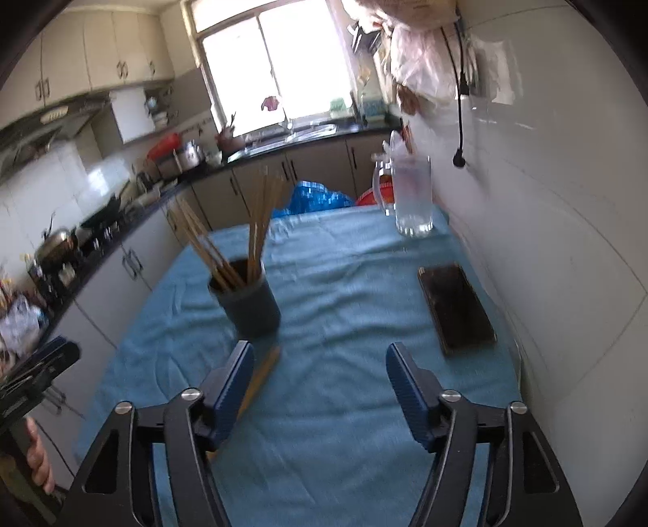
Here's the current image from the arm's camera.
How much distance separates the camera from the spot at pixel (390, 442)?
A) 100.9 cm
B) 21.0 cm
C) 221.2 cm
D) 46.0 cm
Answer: B)
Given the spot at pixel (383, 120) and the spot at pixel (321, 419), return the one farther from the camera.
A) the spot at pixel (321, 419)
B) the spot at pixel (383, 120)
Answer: B)
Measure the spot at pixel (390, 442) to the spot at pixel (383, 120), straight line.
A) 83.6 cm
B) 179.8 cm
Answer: B)
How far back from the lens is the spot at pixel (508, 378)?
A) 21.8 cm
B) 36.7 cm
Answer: A)
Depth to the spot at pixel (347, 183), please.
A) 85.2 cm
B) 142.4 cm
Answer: B)
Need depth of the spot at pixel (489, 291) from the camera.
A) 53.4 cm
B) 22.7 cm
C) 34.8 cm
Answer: A)
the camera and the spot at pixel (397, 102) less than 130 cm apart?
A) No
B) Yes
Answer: B)
